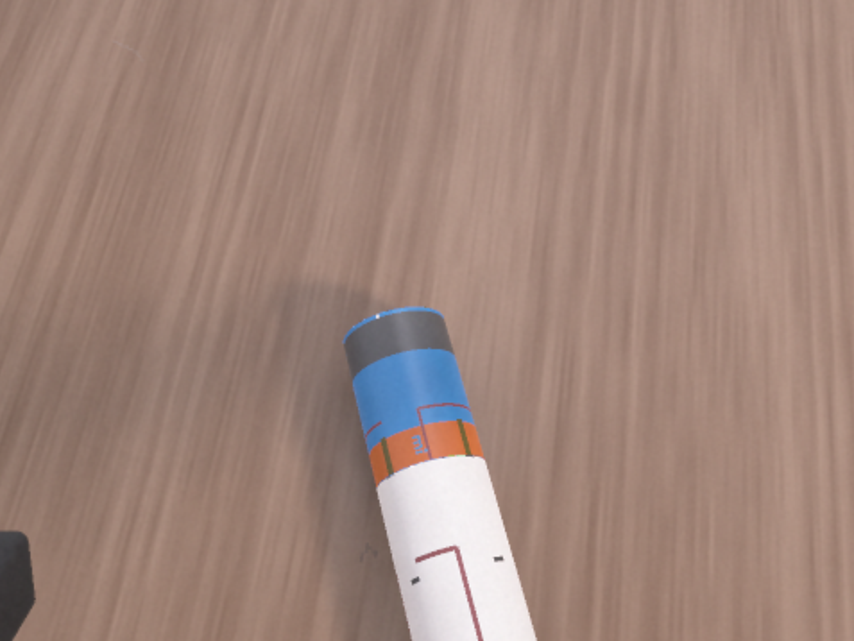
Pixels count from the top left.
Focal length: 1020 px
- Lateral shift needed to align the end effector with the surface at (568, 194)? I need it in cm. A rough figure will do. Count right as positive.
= +3
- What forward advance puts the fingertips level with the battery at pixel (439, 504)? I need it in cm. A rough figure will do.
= 6
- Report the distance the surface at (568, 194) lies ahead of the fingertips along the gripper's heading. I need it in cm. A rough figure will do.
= 12
